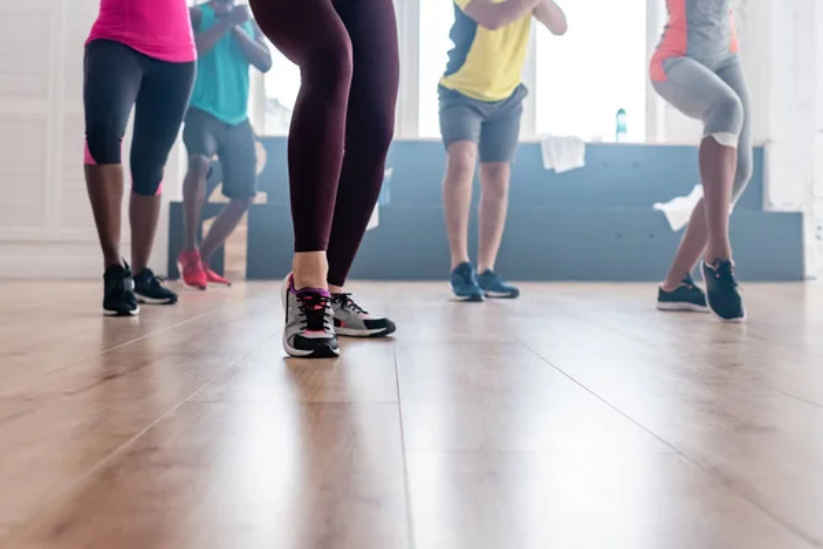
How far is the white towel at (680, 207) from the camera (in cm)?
427.3
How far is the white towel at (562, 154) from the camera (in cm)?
470.3
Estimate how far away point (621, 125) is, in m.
5.066
